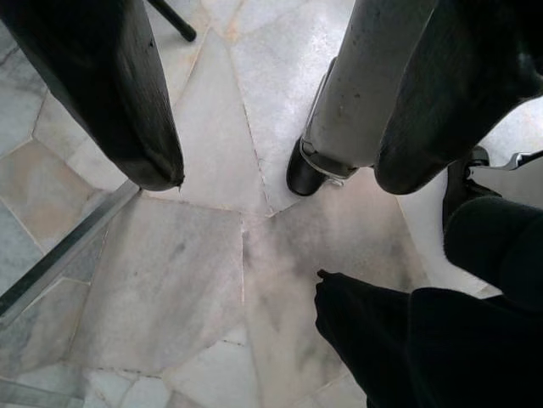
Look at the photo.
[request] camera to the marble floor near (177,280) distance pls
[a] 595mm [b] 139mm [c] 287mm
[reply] a
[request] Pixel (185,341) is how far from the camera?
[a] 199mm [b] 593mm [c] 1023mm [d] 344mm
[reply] b
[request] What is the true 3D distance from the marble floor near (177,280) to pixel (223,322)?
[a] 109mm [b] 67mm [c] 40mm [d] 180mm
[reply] a
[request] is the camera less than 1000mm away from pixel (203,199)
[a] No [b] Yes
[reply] b
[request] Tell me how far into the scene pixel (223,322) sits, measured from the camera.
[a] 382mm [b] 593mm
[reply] b
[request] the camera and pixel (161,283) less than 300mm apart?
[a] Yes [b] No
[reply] b
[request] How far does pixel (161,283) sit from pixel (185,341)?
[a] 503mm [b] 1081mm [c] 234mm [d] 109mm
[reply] d
